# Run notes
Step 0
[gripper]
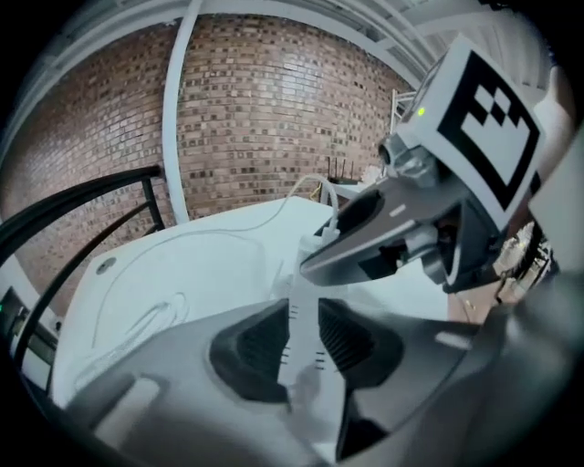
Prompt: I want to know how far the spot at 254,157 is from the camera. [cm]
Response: approx. 96.4 centimeters

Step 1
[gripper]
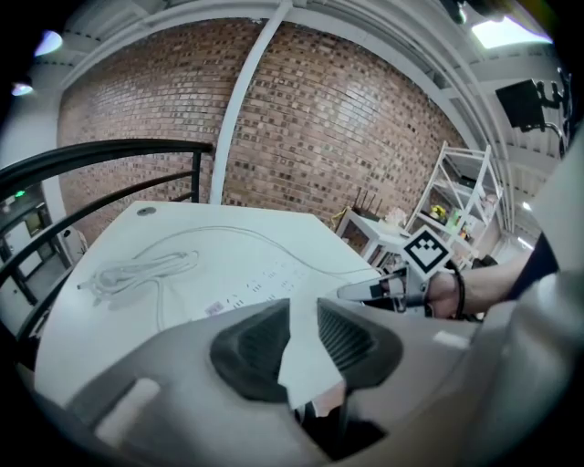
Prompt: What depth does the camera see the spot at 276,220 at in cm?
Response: approx. 53.8 centimeters

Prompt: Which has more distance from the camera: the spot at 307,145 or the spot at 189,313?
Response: the spot at 307,145

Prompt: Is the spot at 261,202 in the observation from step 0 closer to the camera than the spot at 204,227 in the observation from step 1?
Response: no

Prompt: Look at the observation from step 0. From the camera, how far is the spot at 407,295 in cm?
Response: approx. 16.5 centimeters

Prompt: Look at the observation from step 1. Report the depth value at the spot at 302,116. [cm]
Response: approx. 92.3 centimeters

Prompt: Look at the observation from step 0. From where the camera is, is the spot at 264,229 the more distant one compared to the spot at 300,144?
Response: no

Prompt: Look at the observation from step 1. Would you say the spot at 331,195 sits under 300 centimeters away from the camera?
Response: yes

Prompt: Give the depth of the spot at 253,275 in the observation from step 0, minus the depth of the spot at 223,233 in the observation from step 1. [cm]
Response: -15.4 centimeters

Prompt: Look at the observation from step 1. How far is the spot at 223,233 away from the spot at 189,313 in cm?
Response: approx. 24.1 centimeters

